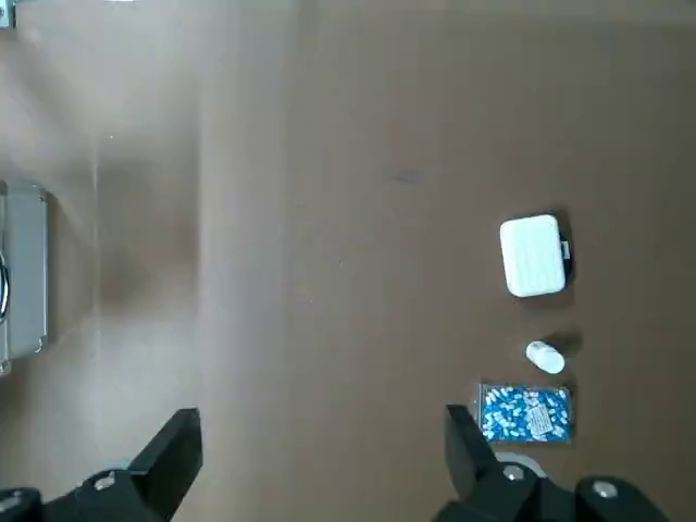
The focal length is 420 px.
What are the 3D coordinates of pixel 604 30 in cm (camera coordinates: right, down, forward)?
(35.8, -32.7, 58.8)

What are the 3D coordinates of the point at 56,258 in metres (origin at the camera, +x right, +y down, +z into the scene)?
(-0.449, -0.007, 0.639)

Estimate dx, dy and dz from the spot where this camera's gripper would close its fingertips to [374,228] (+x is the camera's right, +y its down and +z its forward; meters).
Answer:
(0.045, -0.104, 0.462)

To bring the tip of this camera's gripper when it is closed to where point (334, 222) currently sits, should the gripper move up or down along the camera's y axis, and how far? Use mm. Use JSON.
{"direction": "up", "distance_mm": 114}

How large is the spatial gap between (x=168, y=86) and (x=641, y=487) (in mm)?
923

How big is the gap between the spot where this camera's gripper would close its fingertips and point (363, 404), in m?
0.507

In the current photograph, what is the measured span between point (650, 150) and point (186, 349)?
0.741m

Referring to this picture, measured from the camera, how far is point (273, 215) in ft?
2.042

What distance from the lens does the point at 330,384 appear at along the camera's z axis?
0.636m

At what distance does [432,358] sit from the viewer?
62.7cm

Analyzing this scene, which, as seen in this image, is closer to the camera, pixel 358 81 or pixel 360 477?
pixel 358 81

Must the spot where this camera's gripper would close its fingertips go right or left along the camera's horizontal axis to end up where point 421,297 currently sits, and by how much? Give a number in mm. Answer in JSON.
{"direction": "right", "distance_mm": 115}

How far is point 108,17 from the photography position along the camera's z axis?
2.010ft

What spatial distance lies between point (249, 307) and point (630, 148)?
1.962 ft

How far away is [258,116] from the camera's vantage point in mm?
613

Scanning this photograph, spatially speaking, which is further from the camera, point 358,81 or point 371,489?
point 371,489

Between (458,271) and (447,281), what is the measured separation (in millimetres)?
21

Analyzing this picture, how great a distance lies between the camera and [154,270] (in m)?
0.635

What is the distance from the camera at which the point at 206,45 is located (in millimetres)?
610

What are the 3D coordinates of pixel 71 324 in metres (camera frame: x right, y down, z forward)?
(-0.430, 0.096, 0.646)

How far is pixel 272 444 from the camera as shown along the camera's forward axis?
2.119ft

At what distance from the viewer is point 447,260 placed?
0.617m

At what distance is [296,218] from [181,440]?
512mm

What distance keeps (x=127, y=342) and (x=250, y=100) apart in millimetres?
411
